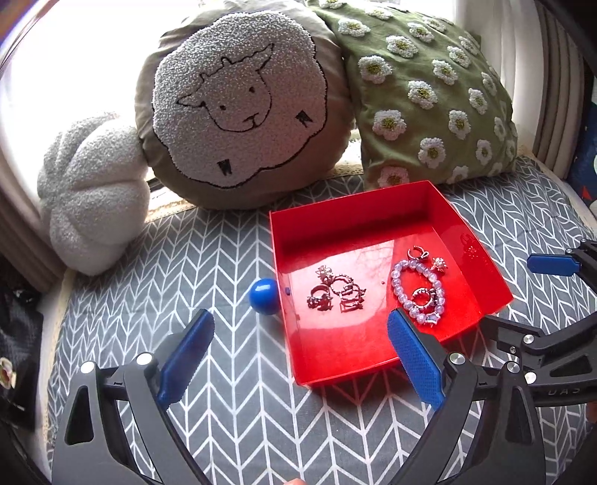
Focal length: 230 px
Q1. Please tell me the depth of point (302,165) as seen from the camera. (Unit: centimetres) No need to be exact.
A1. The depth is 31 centimetres.

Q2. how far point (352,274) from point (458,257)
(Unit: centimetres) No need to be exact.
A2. It comes to 13 centimetres.

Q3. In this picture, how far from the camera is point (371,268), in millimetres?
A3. It's 245 millimetres away.

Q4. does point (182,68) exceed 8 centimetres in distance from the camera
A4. Yes

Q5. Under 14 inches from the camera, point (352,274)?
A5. Yes

